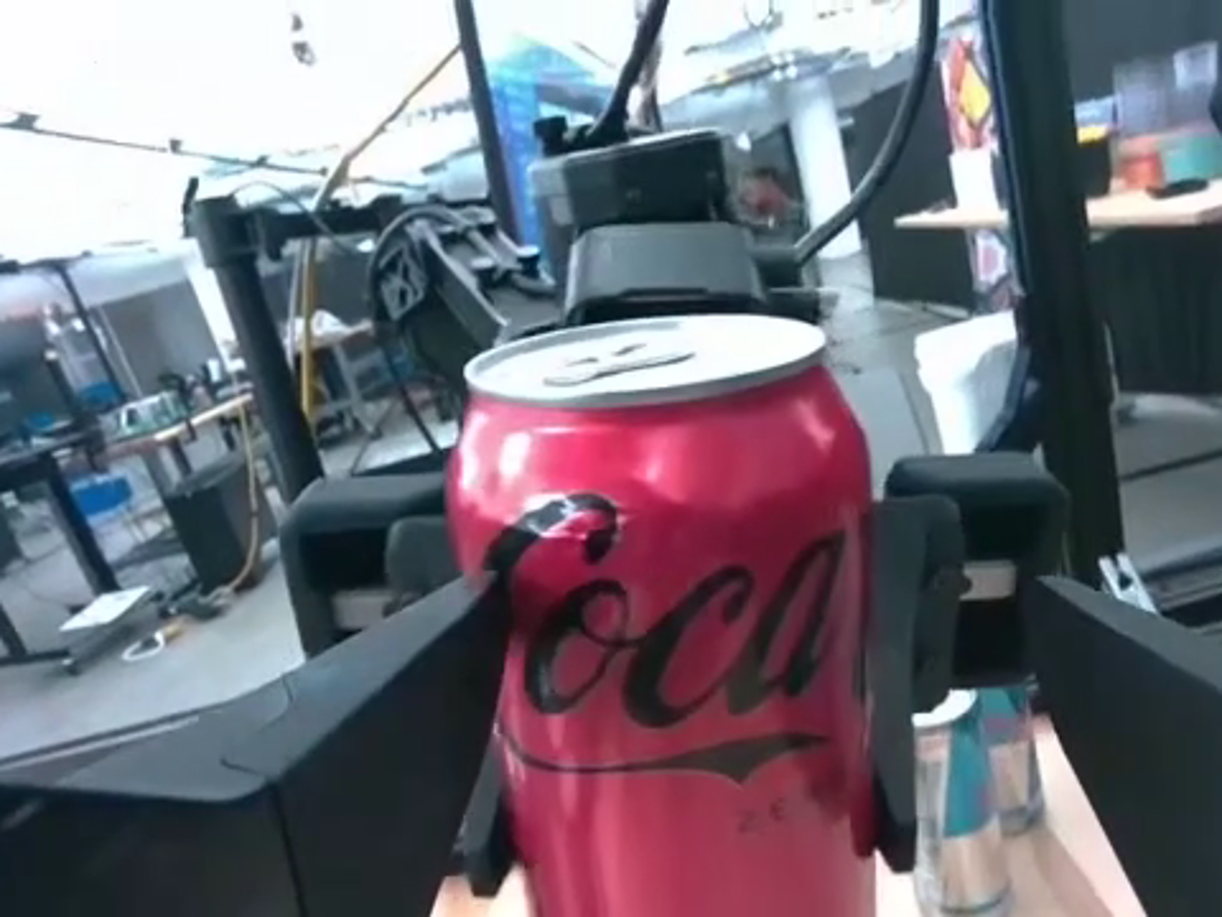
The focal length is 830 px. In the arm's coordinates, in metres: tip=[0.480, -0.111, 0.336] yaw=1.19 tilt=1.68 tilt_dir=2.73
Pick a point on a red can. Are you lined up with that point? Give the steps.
Red can: pixel (663, 459)
Going straight down, the gripper lands at: (770, 609)
Error right in the picture ≈ -0.009 m
Error up in the picture ≈ -0.006 m, after correcting for the viewing angle (in raw pixels, the point is above the landing spot)
Picture right, in the arm's axes = (cos(yaw), sin(yaw)) = (cos(1.19), sin(1.19)) = (0.372, 0.928)
Picture up, in the arm's axes = (-sin(yaw), cos(yaw)) = (-0.928, 0.372)
Move = error right × picture right + error up × picture up = -0.009 × (0.372, 0.928) + (-0.006) × (-0.928, 0.372) = (0.002, -0.011) m
Target = tip + move = (0.480, -0.111) + (0.002, -0.011) = (0.482, -0.122) m
Length of the move = √(0.002² + (-0.011)²) = 0.011 m
Lined up (within 0.02 m)? 0.011 < 0.02, so yes
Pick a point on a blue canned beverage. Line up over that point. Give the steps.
Blue canned beverage: pixel (1006, 709)
Going straight down, the gripper lands at: (770, 609)
Error right in the picture ≈ 0.119 m
Error up in the picture ≈ 0.324 m, after correcting for the viewing angle (in raw pixels, the point is below the landing spot)
Picture right, in the arm's axes = (cos(yaw), sin(yaw)) = (cos(1.19), sin(1.19)) = (0.372, 0.928)
Picture up, in the arm's axes = (-sin(yaw), cos(yaw)) = (-0.928, 0.372)
Move = error right × picture right + error up × picture up = 0.119 × (0.372, 0.928) + 0.324 × (-0.928, 0.372) = (-0.256, 0.231) m
Target = tip + move = (0.480, -0.111) + (-0.256, 0.231) = (0.224, 0.120) m
Length of the move = √((-0.256)² + 0.231²) = 0.345 m
Already lined up (within 0.02 m)? 0.345 ≥ 0.02, so no
